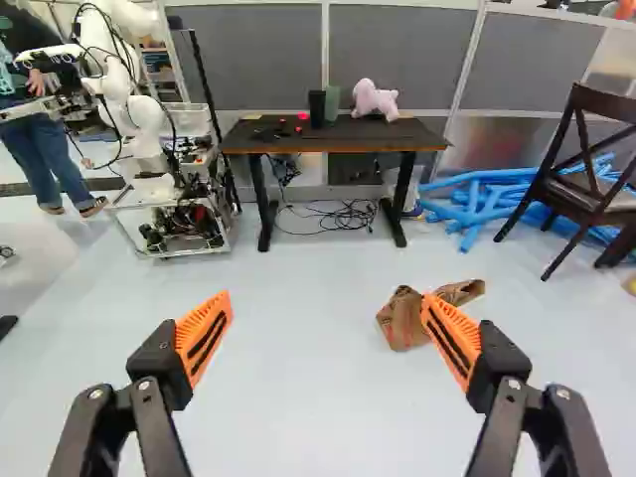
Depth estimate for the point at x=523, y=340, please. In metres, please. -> 1.05 metres
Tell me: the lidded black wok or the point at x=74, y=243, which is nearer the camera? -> I can't find the lidded black wok in this picture.
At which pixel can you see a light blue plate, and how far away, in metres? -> I don't see a light blue plate.
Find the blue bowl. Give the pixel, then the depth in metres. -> I don't see any blue bowl in this image.
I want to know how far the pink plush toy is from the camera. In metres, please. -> 1.33 metres
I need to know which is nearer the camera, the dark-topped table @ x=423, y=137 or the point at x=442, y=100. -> the dark-topped table @ x=423, y=137
